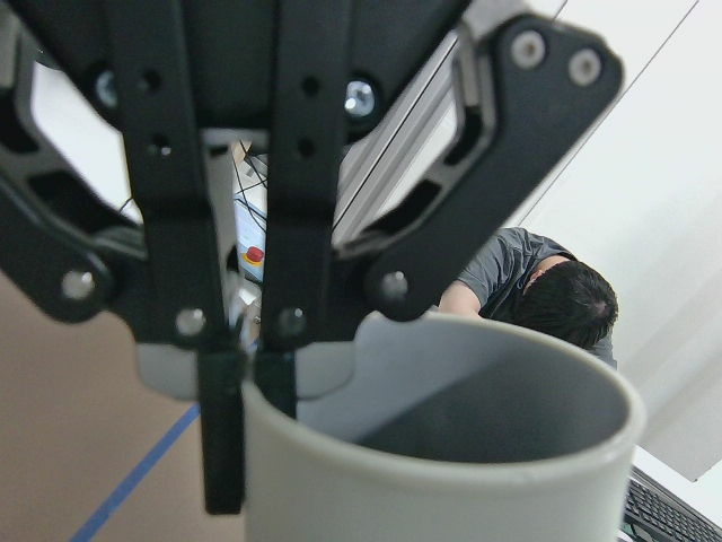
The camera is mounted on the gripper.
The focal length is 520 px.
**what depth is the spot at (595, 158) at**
90.2 inches

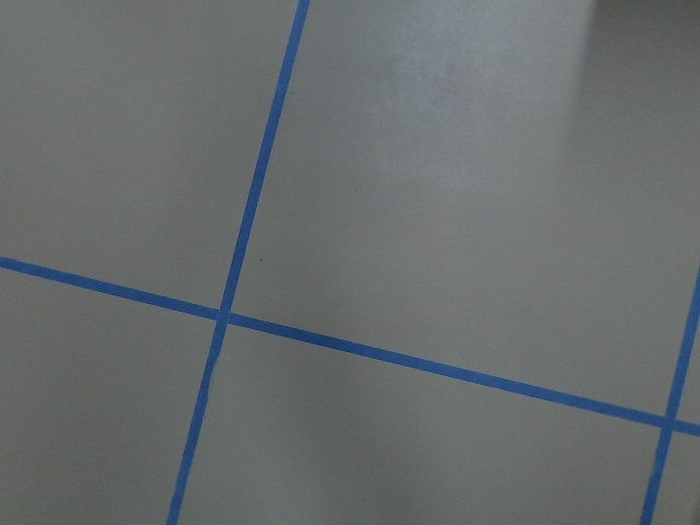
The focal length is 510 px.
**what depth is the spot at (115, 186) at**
17.9 inches

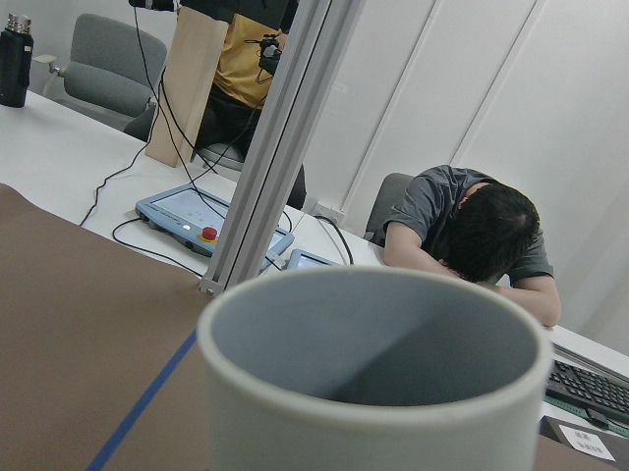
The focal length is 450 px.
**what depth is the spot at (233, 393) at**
3.7 inches

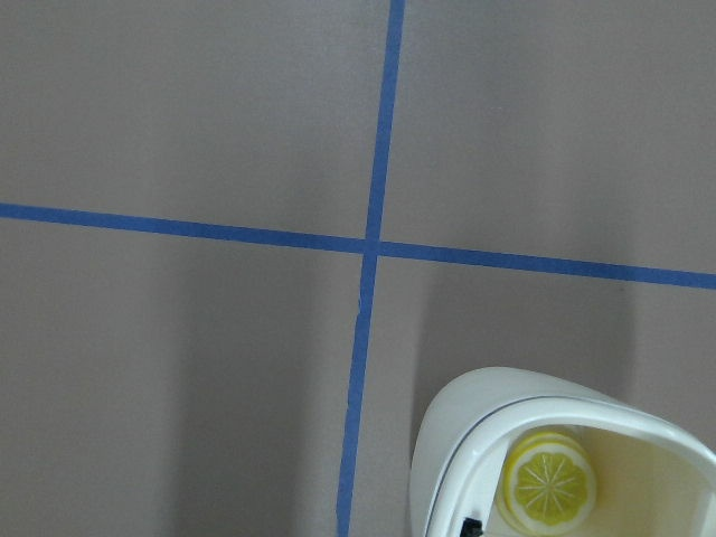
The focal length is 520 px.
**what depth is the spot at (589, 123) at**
14.0 inches

